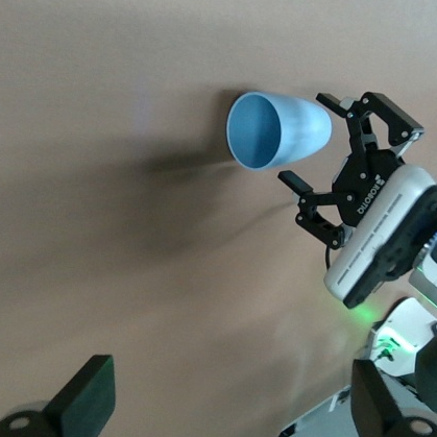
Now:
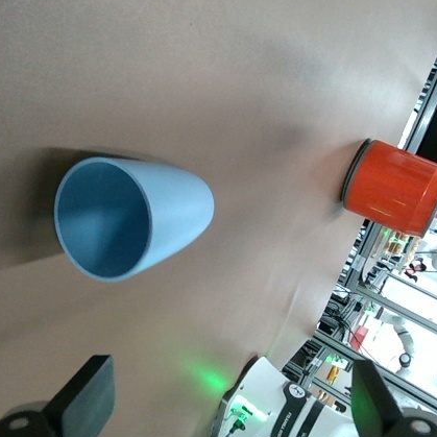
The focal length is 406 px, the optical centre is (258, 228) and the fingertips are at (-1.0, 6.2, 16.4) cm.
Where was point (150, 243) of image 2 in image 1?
[281, 145]
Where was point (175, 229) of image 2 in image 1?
[300, 140]
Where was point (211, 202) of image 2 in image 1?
[329, 127]
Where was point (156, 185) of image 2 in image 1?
[287, 109]
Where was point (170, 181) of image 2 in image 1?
[297, 108]
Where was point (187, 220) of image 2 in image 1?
[309, 136]
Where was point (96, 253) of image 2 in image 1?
[252, 158]
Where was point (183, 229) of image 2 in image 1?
[306, 142]
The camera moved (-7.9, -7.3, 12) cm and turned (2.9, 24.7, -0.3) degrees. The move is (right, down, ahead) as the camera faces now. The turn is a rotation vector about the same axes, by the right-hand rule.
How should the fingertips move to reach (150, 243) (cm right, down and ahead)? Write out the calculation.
Same point in image 1: (281, 145)
Lens distortion: small
Without the rotation = (281, 145) rotated by (-2.9, -24.7, 0.3) degrees = (99, 161)
Parallax in y = 161 - 243 = -82 px
Pixels from centre = 161 - 228 = -67 px
Depth = (focal length * move down - pixels from centre * move ahead) / parallax = (406 * (-7.3) - (-67) * 12) / (-82) = (-2963.8 - (-804)) / (-82) = -2159.8 / (-82) = 26.3 cm
Right of the camera = (x - centre x) * depth / focal length = (150 - 258) * 26.3 / 406 = -7.0 cm
Down from the camera = (y - centre y) * depth / focal length = (243 - 228) * 26.3 / 406 = 1.0 cm
From the fingertips = (right, down, depth) - fingertips = (-7.0, 1.0, 26.3) - (-1.0, 6.2, 16.4) = (-6.0, -5.2, 9.9) cm
Between the fingers? no
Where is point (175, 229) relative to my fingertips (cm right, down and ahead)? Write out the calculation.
Same point in image 1: (300, 140)
Lens distortion: small
Without the rotation = (300, 140) rotated by (-2.9, -24.7, 0.3) degrees = (121, 158)
Parallax in y = 158 - 229 = -71 px
Pixels from centre = 158 - 228 = -70 px
Depth = (focal length * move down - pixels from centre * move ahead) / parallax = (406 * (-7.3) - (-70) * 12) / (-71) = (-2963.8 - (-840)) / (-71) = -2123.8 / (-71) = 29.9 cm
Right of the camera = (x - centre x) * depth / focal length = (175 - 258) * 29.9 / 406 = -6.1 cm
Down from the camera = (y - centre y) * depth / focal length = (229 - 228) * 29.9 / 406 = 0.1 cm
From the fingertips = (right, down, depth) - fingertips = (-6.1, 0.1, 29.9) - (-1.0, 6.2, 16.4) = (-5.1, -6.1, 13.5) cm
Between the fingers? no
